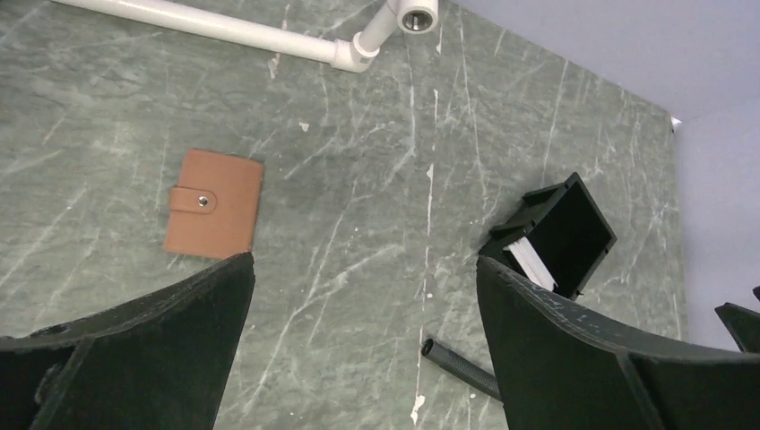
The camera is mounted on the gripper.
Input: If we only count the gripper's forward direction, how far is the black ribbed hose from the fingertips?
Output: 3.4 inches.
Input: To center the gripper on the black ribbed hose, go left or right?
Output: Right.
Input: How far must the arm move sideways so the gripper is aligned with the black plastic box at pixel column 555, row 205?
Output: Right by 9.2 inches.
Input: How far would the fingers have to move in a straight line to touch the tan-brown leather card holder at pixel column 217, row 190?
Output: 11.4 inches.
Input: Is the black plastic box still farther away than 20 inches along the line the tool tip is pointing?
Output: No.
